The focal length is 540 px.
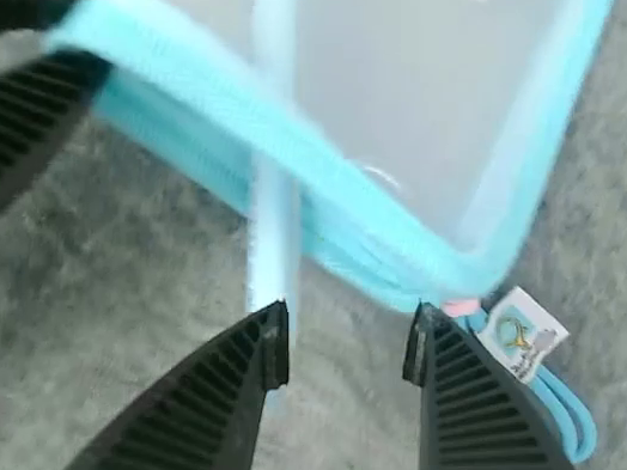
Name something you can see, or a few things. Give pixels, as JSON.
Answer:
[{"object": "pale blue pen", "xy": [274, 224]}]

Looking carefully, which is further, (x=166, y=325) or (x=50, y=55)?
(x=166, y=325)

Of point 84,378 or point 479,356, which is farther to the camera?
point 84,378

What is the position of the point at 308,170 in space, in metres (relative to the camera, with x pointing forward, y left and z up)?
(0.134, 0.001, 0.016)

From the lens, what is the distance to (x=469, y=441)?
0.087 meters

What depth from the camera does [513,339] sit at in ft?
0.728

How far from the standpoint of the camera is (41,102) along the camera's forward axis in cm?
10.9

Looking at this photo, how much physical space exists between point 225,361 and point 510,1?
18.6 centimetres

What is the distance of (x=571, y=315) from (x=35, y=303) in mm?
212

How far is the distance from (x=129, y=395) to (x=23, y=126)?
0.132 metres

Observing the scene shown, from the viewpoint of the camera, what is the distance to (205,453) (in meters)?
0.086

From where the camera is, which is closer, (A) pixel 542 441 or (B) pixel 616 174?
(A) pixel 542 441

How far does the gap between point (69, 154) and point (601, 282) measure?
8.58 inches

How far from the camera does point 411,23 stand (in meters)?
0.208

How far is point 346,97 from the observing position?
0.197 m

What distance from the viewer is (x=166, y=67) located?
120 millimetres

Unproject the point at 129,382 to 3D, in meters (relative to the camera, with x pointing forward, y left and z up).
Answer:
(0.207, 0.069, -0.056)

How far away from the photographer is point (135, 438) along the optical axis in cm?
8.7
